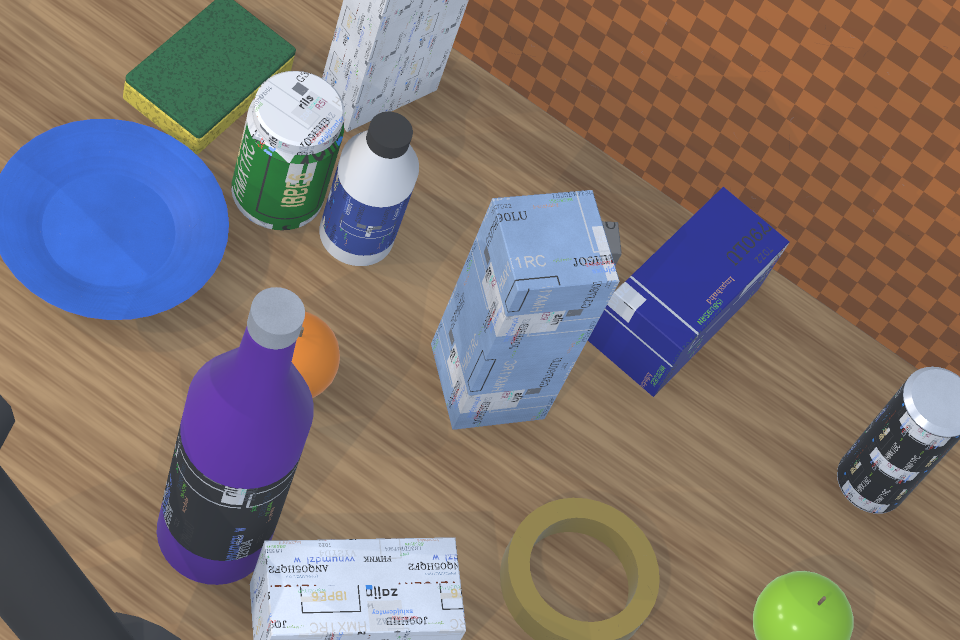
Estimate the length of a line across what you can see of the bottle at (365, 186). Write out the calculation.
Real size ≈ 5.3 cm
Edges: (335, 176), (408, 200)
Apparent size = √((408 - 335)² + (200 - 176)²) = 77 px
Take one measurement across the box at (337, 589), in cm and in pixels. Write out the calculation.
Real size ≈ 13.7 cm
Edges: (250, 591), (460, 588)
Apparent size = √((460 - 250)² + (591 - 588)²) = 210 px
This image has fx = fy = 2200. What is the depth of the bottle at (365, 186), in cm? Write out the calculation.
Distance = focal length × real size / apparent size = 2200 × 5.3 / 77 = 151.4 cm
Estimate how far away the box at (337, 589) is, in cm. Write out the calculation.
Distance = focal length × real size / apparent size = 2200 × 13.7 / 210 = 143.5 cm
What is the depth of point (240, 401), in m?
1.267
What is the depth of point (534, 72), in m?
2.206
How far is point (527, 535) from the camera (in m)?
1.492
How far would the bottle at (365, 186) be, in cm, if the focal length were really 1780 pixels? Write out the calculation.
Distance = focal length × real size / apparent size = 1780 × 5.3 / 77 = 122.5 cm
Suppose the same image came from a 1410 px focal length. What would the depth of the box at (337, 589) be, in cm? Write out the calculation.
Distance = focal length × real size / apparent size = 1410 × 13.7 / 210 = 92.0 cm
